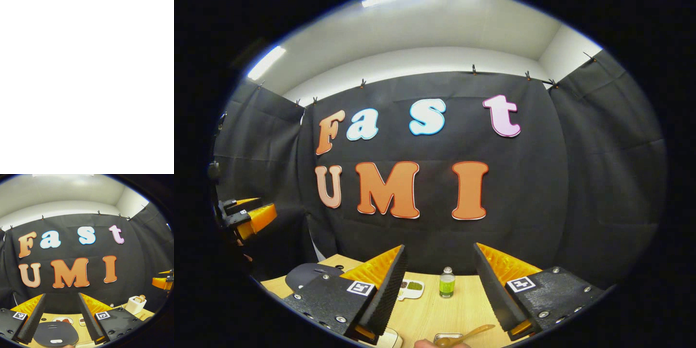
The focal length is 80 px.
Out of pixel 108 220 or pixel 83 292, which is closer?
pixel 83 292

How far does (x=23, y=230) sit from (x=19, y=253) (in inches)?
16.79

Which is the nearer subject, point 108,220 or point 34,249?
point 34,249

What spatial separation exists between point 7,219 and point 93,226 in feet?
6.212

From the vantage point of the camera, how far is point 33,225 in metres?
0.776

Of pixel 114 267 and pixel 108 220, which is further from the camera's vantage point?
pixel 108 220

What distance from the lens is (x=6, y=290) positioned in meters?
0.489

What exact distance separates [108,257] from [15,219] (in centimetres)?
186.1

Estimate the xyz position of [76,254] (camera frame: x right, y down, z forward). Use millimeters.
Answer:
(-103, -71, 745)

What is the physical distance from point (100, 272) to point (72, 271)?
0.262m

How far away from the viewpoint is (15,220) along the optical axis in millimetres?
836

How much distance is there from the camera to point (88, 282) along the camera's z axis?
700mm

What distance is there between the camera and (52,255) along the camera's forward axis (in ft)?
2.397

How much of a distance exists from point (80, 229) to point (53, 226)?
34.2 centimetres

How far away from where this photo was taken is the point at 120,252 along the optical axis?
2.494 feet

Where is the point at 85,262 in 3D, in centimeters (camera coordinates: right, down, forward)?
(-1.4, 1.2, 72.8)

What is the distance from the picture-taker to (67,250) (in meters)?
0.750

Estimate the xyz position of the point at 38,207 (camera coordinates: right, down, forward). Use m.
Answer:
(-0.865, -1.342, 1.020)

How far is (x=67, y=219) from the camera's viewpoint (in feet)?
2.756

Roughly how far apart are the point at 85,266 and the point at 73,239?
1.116ft

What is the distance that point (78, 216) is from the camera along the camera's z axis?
0.857 m
